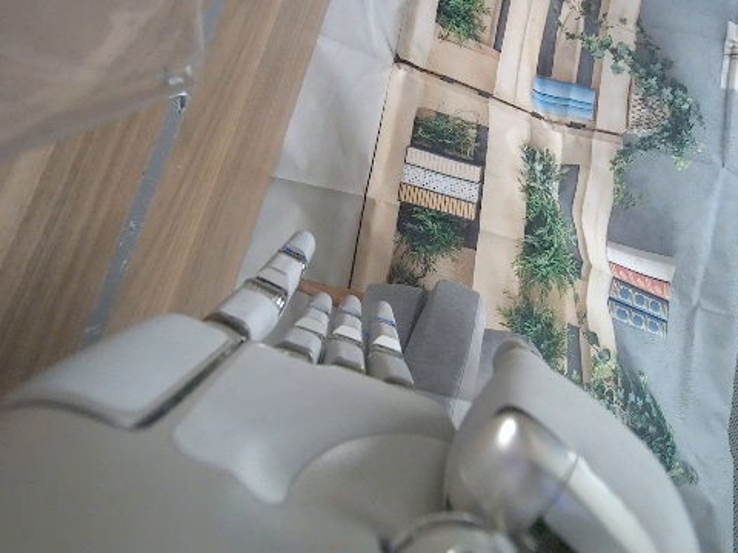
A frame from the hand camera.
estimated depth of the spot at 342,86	21.8 in
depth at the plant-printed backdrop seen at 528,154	22.6 in
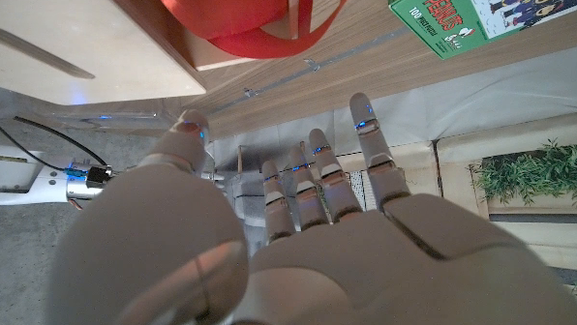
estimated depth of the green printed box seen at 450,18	8.4 in
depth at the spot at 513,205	17.7 in
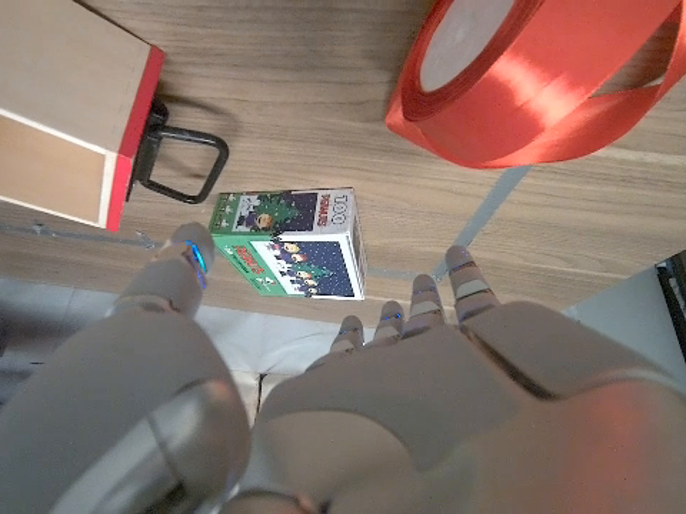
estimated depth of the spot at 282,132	10.8 in
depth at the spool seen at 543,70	5.2 in
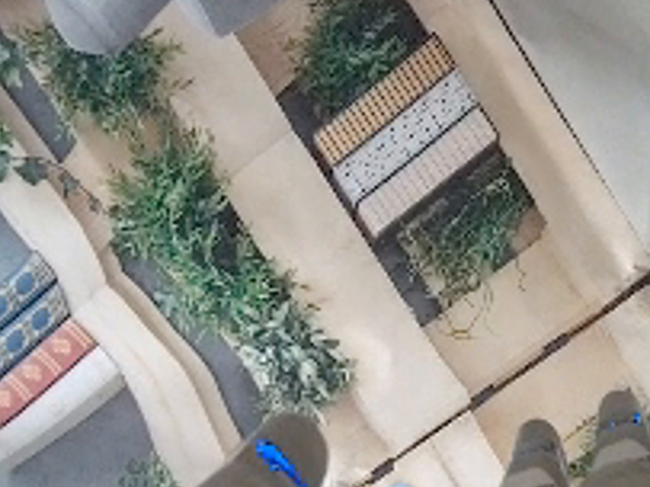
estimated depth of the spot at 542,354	21.2 in
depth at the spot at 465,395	22.2 in
